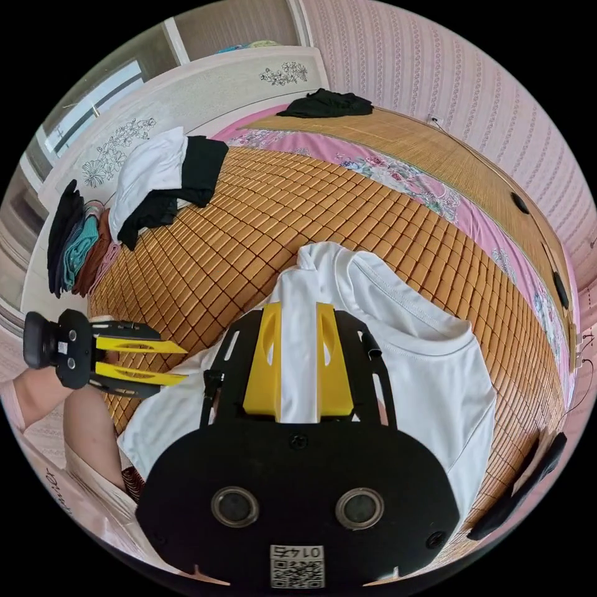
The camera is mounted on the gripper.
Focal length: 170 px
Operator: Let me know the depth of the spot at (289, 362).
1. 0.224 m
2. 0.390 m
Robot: 1
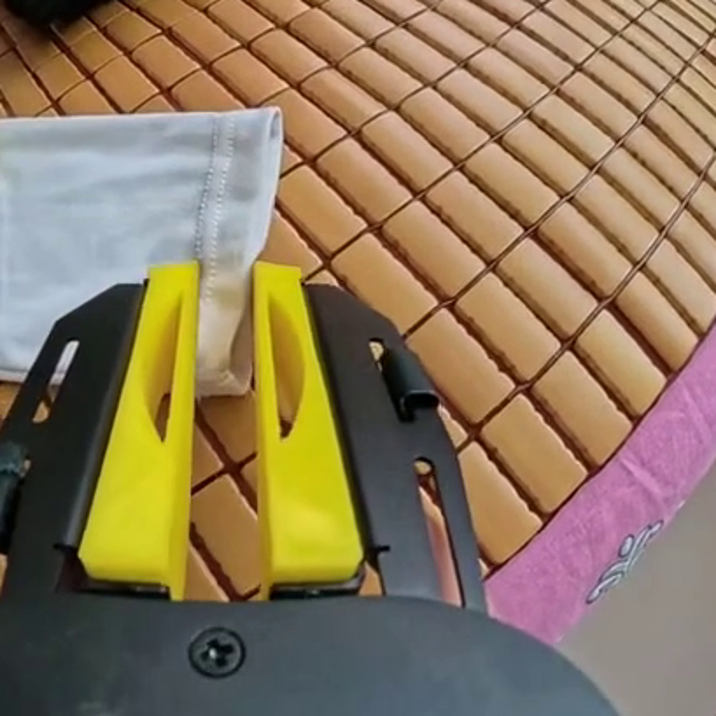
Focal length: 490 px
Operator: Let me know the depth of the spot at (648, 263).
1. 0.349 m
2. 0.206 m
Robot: 2
